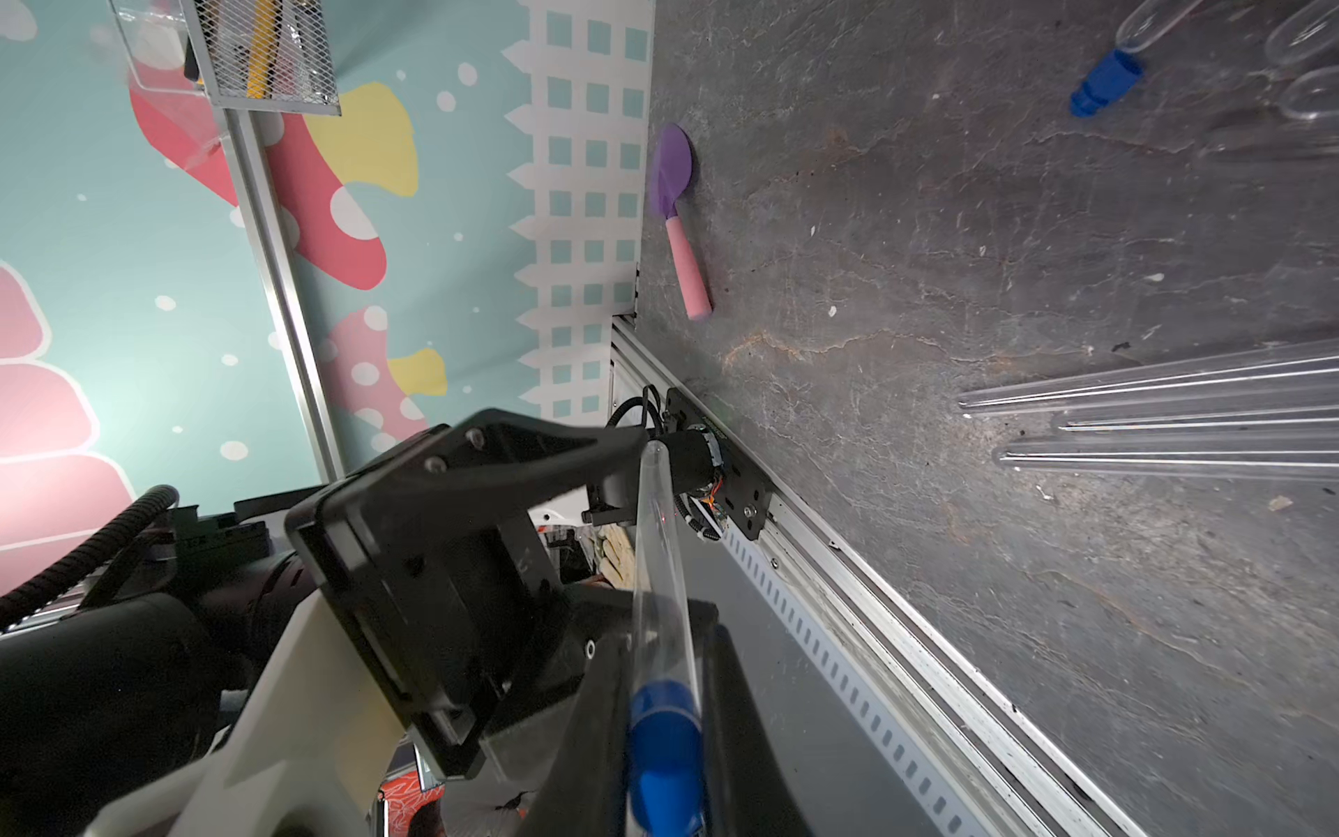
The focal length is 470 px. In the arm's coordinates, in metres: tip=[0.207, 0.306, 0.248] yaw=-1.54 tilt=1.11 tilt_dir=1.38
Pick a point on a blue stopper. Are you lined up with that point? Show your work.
Blue stopper: at (1118, 71)
Spot straight below the gripper: (1168, 464)
Gap right in the image ≈ -0.040 m
Gap up in the image ≈ 0.146 m
Image right, in the arm's axes = (cos(yaw), sin(yaw)) = (cos(-1.54), sin(-1.54)) = (0.031, -1.000)
Image up, in the arm's axes = (-sin(yaw), cos(yaw)) = (1.000, 0.031)
Move = gap right * image right + gap up * image up = -0.040 * (0.031, -1.000) + 0.146 * (1.000, 0.031) = (0.145, 0.045) m
Target = tip + move = (0.207, 0.306) + (0.145, 0.045) = (0.352, 0.351) m
Length of the move = sqrt(0.145^2 + 0.045^2) = 0.152 m
Lined up (within 0.02 m)? 0.152 >= 0.02, so no
